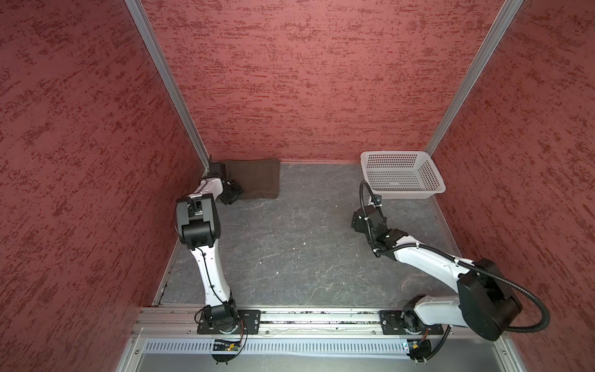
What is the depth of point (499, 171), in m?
0.780
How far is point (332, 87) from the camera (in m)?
0.931
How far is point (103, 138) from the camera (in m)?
0.625
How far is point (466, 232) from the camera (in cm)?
93.9
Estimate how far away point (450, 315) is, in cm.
53.6
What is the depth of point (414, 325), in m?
0.662
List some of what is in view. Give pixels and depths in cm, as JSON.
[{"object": "white slotted cable duct", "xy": [281, 346], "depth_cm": 71.5}, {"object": "white perforated plastic basket", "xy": [409, 174], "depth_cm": 117.9}, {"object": "aluminium base rail", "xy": [280, 326], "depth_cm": 74.9}]
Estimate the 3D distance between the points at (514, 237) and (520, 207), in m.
0.102
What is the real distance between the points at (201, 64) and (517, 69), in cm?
109.7
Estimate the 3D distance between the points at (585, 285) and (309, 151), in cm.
103.2
